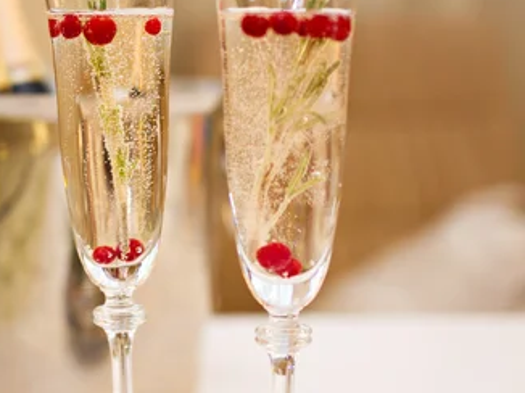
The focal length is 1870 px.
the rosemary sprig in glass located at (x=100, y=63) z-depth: 71.4 cm
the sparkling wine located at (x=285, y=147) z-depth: 69.8 cm
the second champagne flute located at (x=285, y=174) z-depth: 70.2 cm
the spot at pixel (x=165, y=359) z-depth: 93.5 cm
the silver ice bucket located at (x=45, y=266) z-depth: 91.7 cm
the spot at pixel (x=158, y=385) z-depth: 93.6 cm
